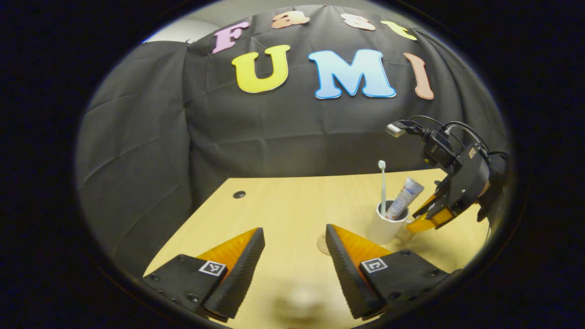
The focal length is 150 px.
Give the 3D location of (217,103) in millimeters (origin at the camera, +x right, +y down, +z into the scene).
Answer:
(-346, -338, 552)

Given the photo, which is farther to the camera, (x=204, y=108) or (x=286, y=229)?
(x=204, y=108)

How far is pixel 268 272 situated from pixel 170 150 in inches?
32.00

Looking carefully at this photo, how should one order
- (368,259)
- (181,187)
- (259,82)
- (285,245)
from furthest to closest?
(181,187)
(259,82)
(285,245)
(368,259)

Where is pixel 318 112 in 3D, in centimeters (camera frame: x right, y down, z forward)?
(9.8, -23.4, 49.9)

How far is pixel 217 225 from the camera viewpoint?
0.387 metres

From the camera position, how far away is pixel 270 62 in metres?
0.436

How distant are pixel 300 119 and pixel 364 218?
442mm

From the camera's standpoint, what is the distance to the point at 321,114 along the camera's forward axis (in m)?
0.500

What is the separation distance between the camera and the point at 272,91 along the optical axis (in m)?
0.493

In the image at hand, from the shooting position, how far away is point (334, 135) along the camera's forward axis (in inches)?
20.52

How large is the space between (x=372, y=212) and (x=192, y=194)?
975mm

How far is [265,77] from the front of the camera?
471mm

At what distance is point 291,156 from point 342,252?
52.6 cm

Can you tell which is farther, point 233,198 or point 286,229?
point 233,198

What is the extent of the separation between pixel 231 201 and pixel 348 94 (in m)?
0.633

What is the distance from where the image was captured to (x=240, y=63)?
17.65 inches

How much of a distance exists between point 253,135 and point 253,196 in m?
0.282

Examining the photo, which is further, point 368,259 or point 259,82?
point 259,82

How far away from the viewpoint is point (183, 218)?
0.684 metres

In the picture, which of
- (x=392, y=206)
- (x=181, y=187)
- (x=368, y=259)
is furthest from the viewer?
(x=181, y=187)

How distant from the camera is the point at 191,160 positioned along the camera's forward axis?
0.726m

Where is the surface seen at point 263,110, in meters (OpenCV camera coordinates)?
(-0.114, -0.260, 0.534)
